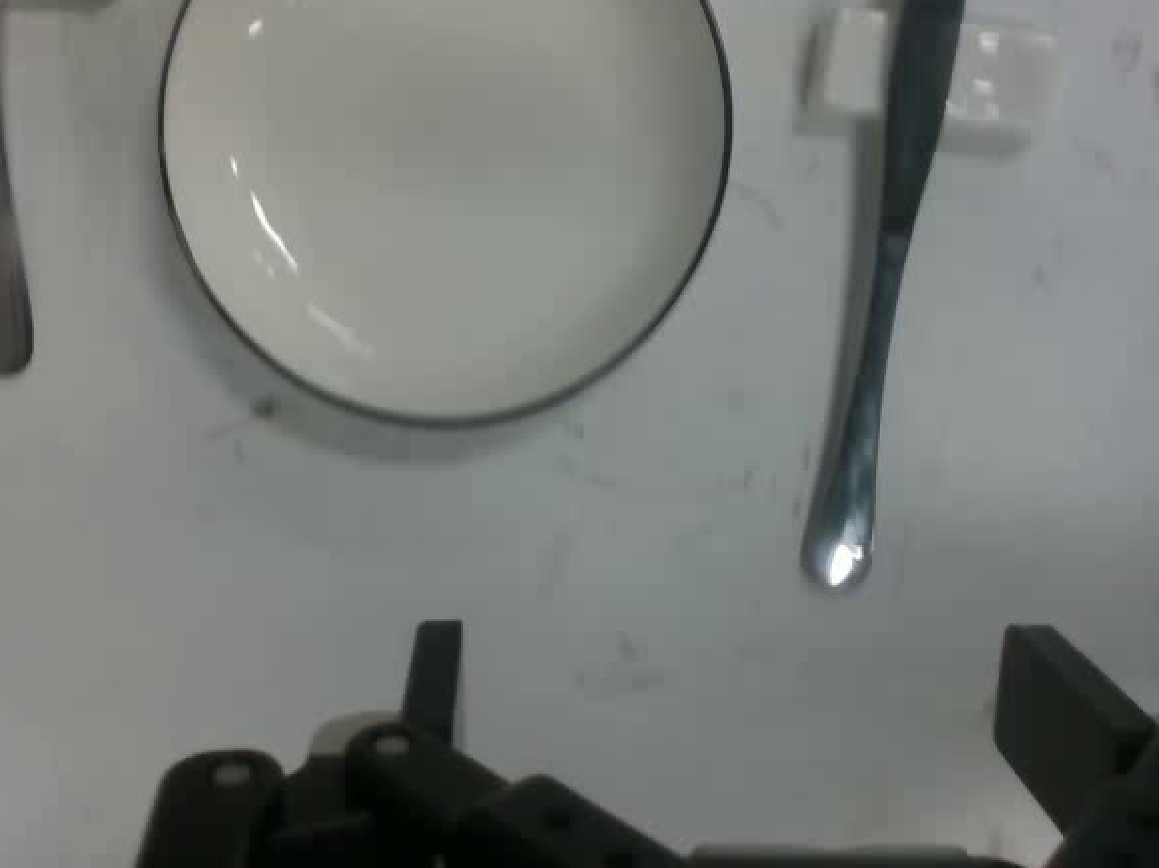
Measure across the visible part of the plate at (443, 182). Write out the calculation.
Actual span ≈ 18.3 cm
Edges: (166, 193), (723, 193)
Apparent span = 723 - 166 = 557 px
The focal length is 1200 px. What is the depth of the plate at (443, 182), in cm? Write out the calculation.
Distance = focal length * actual span / apparent span = 1200 * 18.3 / 557 = 39.4 cm
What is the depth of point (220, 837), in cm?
11.0
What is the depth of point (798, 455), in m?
0.427
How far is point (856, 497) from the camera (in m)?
0.422
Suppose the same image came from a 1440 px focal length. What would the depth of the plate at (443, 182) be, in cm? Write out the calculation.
Distance = focal length * actual span / apparent span = 1440 * 18.3 / 557 = 47.3 cm
